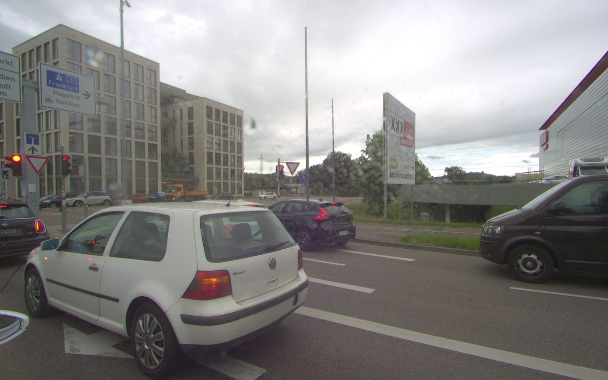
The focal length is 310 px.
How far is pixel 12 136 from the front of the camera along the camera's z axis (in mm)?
58845

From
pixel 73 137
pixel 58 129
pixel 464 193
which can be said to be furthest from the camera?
pixel 73 137

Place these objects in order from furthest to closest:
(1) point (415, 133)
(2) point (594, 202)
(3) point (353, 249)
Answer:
(1) point (415, 133) → (3) point (353, 249) → (2) point (594, 202)

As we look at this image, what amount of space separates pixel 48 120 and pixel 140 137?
44.7 ft

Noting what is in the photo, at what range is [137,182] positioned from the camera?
194 feet

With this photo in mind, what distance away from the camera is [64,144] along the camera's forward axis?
48.8m

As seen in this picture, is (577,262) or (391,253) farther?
(391,253)

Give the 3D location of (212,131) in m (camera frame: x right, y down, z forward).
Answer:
(-22.63, -15.19, 76.06)

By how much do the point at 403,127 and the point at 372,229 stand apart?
23.2 feet

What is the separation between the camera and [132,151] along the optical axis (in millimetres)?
58126

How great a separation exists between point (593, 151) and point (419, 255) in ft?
315

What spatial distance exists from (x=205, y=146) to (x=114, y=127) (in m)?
21.3

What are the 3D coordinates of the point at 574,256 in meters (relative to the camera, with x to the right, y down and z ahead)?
(4.58, 0.99, 5.27)

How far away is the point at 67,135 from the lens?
1919 inches

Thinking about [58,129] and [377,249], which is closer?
[377,249]

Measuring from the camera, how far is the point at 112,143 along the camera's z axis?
55.2 meters

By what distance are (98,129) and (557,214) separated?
207 feet

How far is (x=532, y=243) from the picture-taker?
5.78 m

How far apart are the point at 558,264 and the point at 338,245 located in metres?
5.48

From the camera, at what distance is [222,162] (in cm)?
7888

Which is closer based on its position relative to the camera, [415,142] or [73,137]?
[415,142]

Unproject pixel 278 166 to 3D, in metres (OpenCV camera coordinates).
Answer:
(-1.50, -1.60, 17.81)

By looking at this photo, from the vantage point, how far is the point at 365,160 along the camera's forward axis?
32.8 m
